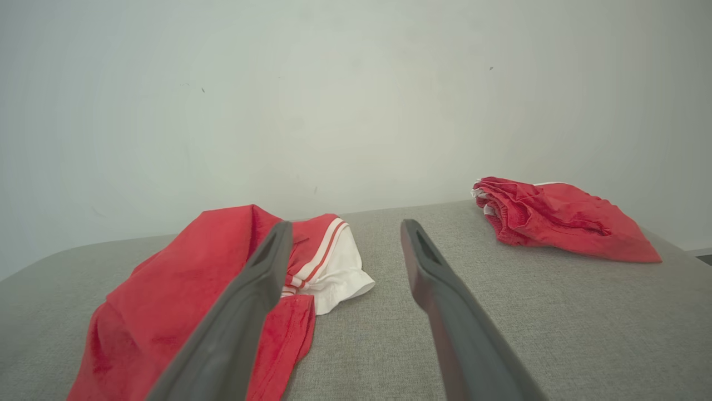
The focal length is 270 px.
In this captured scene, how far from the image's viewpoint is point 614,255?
275mm

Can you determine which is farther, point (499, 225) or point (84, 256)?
point (84, 256)

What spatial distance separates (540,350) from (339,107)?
515 mm

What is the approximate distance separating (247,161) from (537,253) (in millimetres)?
572

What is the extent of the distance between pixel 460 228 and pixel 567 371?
21.1cm

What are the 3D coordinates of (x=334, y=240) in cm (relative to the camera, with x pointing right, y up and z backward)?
(-2.6, -2.1, -30.9)

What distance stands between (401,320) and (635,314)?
7.79 inches

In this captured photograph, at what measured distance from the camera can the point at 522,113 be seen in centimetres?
54.0

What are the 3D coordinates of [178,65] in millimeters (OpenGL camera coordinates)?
(-363, 316, -539)

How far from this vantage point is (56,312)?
31.1cm

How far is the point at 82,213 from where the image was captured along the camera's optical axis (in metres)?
0.687

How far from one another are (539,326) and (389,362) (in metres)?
0.128

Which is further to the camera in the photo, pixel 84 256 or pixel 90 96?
pixel 90 96

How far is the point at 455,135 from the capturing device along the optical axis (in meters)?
0.564

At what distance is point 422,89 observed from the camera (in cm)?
53.4

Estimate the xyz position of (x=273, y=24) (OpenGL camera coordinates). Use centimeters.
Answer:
(-15.7, 37.1, -50.4)

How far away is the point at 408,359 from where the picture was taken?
0.210m

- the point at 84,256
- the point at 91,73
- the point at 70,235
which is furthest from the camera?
the point at 70,235

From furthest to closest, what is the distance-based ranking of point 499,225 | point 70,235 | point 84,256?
point 70,235 > point 84,256 > point 499,225

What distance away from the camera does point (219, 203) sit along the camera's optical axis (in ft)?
2.144

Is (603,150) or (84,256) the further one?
(603,150)

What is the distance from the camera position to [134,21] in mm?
510

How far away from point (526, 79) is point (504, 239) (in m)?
0.389
